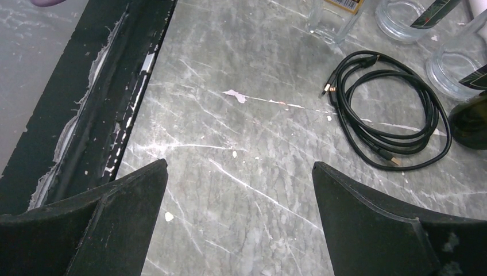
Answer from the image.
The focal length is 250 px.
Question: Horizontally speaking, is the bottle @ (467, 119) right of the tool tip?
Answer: Yes.

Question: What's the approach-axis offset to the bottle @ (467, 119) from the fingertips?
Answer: Approx. 6.1 inches.

